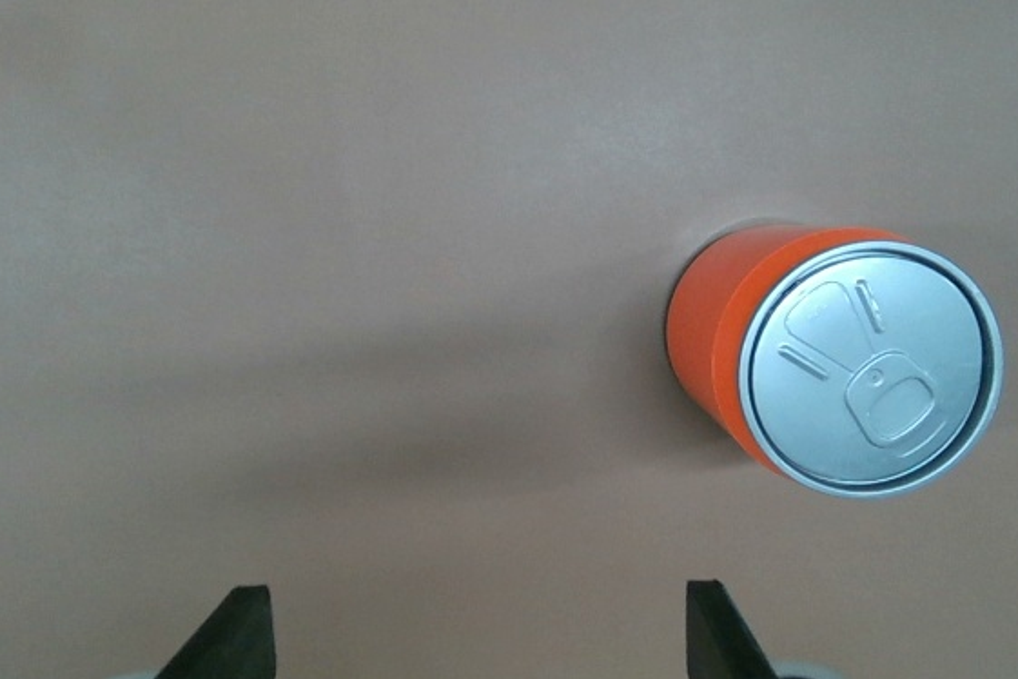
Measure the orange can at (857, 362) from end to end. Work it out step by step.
Actual size ≈ 24.5 cm
Opposite edges: (677, 283), (990, 420)
Size in pixels = √((990 - 677)² + (420 - 283)²) = 342 px
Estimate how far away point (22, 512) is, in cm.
68.2
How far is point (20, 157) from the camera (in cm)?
62.2
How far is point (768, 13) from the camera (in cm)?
58.8
